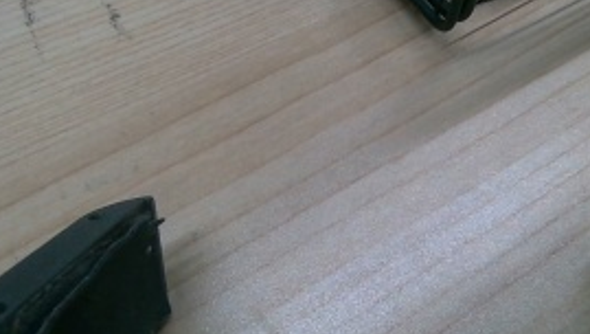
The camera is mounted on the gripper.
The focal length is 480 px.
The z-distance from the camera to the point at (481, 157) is 10.8 cm.
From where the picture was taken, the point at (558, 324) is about 8.8 cm away.
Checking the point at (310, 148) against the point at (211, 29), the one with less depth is the point at (310, 148).
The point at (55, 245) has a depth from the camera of 7.1 cm.
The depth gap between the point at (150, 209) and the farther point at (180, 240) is 2.1 cm.
